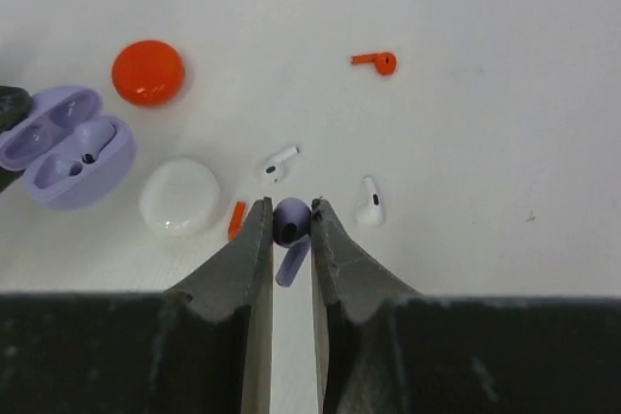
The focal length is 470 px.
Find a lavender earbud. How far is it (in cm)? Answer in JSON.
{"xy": [94, 133], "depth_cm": 19.8}
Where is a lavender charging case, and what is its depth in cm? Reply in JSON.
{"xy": [68, 150], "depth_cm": 19.4}
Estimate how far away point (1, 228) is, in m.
0.295
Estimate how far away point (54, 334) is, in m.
0.032
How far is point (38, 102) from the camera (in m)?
0.187
